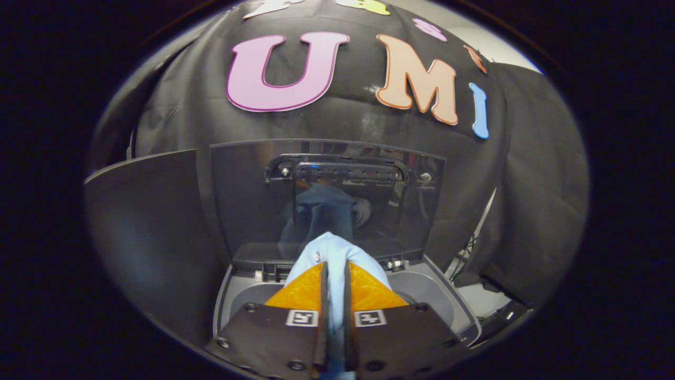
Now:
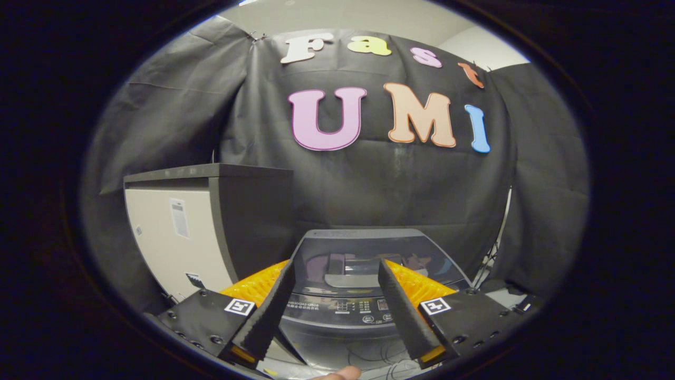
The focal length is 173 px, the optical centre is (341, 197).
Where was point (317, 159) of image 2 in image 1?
[258, 126]
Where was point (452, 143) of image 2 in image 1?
[454, 121]
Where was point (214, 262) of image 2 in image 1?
out of view
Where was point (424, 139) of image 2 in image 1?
[423, 108]
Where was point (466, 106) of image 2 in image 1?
[470, 84]
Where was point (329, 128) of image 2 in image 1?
[282, 81]
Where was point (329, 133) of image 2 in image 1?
[280, 87]
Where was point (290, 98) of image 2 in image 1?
[235, 48]
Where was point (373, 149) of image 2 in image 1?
[348, 112]
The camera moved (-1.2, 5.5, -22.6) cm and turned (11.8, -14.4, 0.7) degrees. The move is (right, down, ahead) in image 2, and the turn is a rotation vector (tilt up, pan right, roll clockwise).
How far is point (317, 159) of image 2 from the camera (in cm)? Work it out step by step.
Same point in image 1: (258, 126)
Lens distortion: too large to triangulate
Depth by eye ~ 63.3 cm
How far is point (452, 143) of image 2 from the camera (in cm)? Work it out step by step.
Same point in image 1: (454, 121)
Lens distortion: too large to triangulate
Depth by eye ~ 58.8 cm
